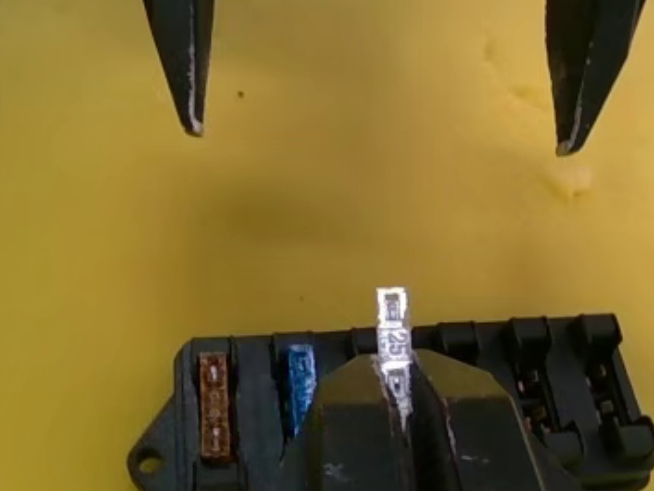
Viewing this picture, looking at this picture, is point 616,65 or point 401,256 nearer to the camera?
point 616,65

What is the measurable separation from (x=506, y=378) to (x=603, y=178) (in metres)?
0.085

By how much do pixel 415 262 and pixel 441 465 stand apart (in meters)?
0.118

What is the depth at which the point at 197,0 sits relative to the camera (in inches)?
5.50

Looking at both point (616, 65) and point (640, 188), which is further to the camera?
point (640, 188)

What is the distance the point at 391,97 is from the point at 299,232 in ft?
0.188

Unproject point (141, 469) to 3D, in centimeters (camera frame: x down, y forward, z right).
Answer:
(4.6, 14.7, -3.8)

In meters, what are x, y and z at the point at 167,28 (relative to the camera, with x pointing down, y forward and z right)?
(-0.040, 0.139, -0.029)

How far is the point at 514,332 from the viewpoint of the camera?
5.94 inches

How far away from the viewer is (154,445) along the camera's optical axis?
0.147 metres

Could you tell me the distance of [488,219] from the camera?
0.196 metres

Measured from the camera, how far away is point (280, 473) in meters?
0.070

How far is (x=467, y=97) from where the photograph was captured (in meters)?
0.222

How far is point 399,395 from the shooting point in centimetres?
8.5

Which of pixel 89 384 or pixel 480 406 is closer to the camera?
pixel 480 406

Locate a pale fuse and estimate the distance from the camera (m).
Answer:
[389, 323], 0.103 m

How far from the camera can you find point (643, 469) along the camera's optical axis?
0.463 ft

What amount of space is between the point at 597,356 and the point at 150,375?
0.316ft
